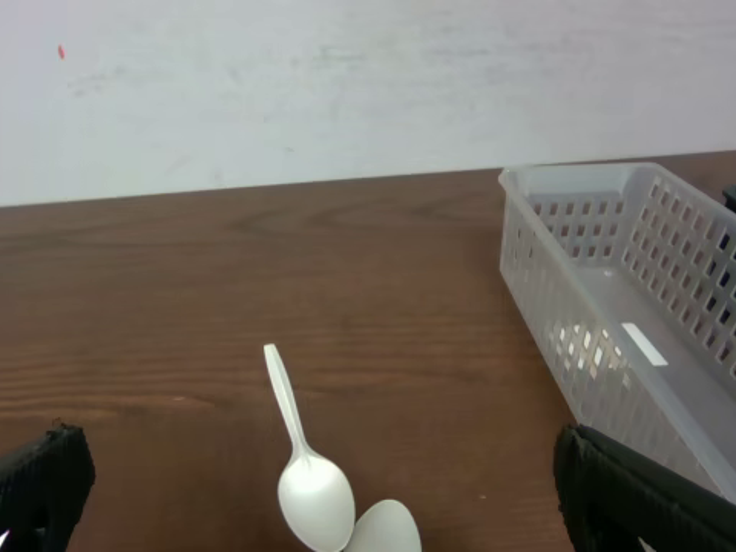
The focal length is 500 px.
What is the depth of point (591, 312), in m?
0.250
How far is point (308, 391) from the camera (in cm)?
32.9
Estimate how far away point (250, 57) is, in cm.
52.6
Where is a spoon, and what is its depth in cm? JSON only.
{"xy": [315, 488], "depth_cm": 25.6}
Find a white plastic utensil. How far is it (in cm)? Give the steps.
Location: (382, 526)
Opposite edges: (356, 525), (416, 525)
Apparent size = 416 - 356 = 60 px
Actual size ~ 3.0 cm
Distance from the camera = focal length * actual size / apparent size = 500 * 3.0 / 60 = 25.0 cm
